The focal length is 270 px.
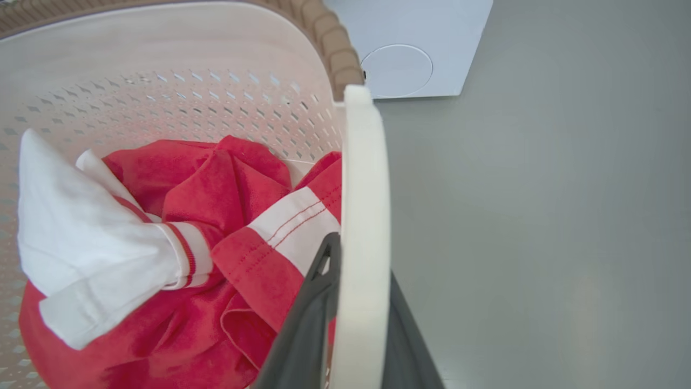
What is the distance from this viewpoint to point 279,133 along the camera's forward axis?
0.199 meters

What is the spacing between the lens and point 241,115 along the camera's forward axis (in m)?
0.196

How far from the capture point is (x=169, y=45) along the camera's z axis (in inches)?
6.38
